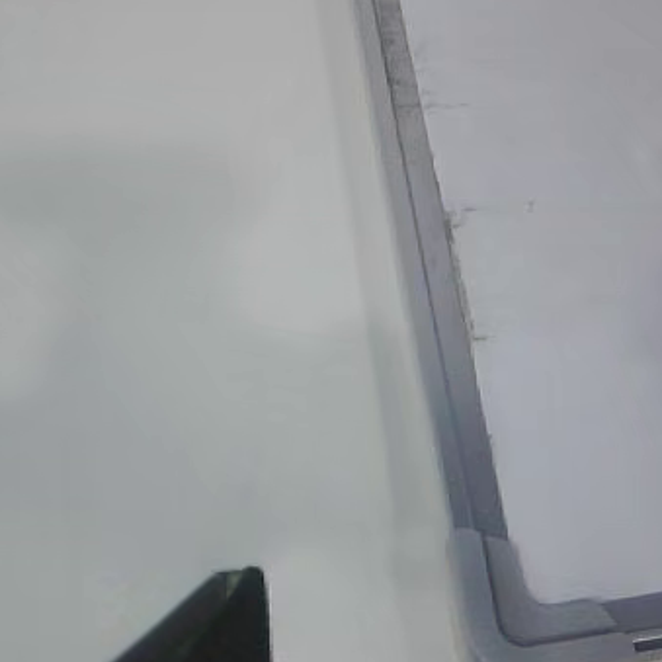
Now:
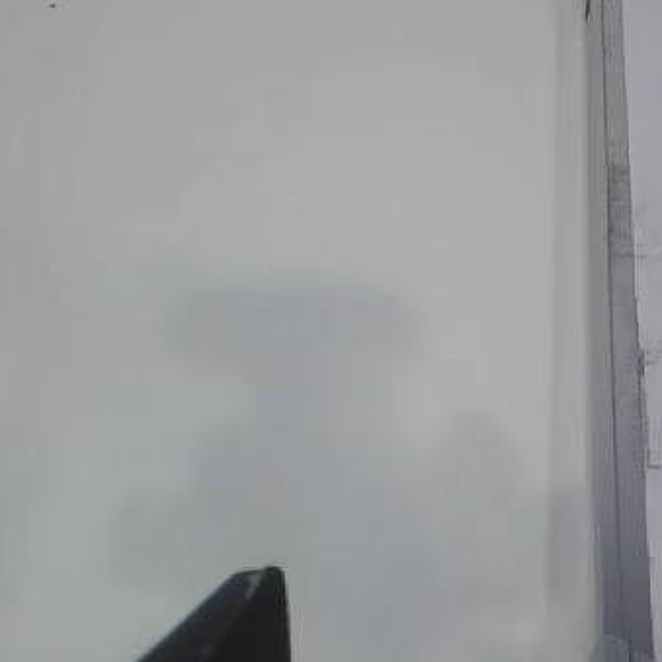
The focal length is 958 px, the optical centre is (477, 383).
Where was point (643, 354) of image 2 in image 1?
[448, 217]
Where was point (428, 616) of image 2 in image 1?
[269, 546]
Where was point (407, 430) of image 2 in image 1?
[208, 350]
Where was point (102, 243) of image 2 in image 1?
out of view
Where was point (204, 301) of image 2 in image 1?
out of view
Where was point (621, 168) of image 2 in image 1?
[391, 5]
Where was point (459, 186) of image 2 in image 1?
[213, 54]
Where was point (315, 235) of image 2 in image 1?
[54, 141]
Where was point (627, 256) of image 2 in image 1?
[414, 107]
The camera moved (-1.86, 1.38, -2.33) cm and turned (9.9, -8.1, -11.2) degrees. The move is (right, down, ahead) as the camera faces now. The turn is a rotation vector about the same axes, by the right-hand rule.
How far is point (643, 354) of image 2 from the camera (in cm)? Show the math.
In image 1: (448, 217)
Lens distortion: small
Corrected for the turn = (448, 217) rotated by (-9.9, 8.1, 11.2) degrees = (599, 394)
Disparity in x = 599 - 643 = -44 px
Pixels from centre = 599 - 477 = 122 px
Depth = (focal length * move right - pixels from centre * move ahead) / disparity = (958 * (-1.86) - 122 * (-2.33)) / (-44) = (-1781.88 - (-284.26)) / (-44) = -1497.62 / (-44) = 34.0 cm
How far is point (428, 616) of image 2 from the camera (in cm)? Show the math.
In image 1: (269, 546)
Lens distortion: small
Corrected for the turn = (269, 546) rotated by (-9.9, 8.1, 11.2) degrees = (357, 684)
Disparity in x = 357 - 428 = -71 px
Pixels from centre = 357 - 477 = -120 px
Depth = (focal length * move right - pixels from centre * move ahead) / disparity = (958 * (-1.86) - (-120) * (-2.33)) / (-71) = (-1781.88 - 279.6) / (-71) = -2061.48 / (-71) = 29.0 cm
